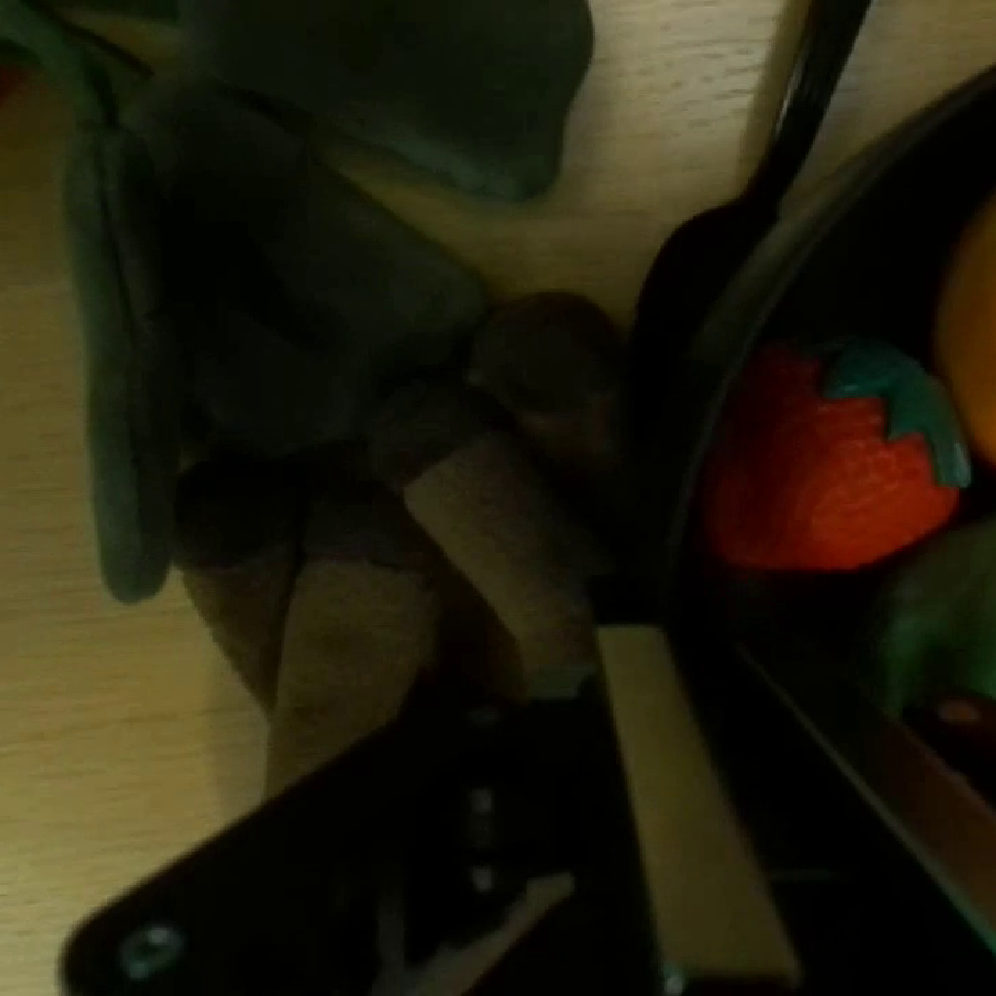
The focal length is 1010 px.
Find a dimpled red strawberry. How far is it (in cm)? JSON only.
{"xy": [838, 465], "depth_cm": 17.2}
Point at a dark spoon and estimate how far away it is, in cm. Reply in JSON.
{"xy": [703, 251], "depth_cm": 20.9}
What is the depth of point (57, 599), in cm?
24.3
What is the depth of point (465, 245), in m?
0.217
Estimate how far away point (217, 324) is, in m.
0.211
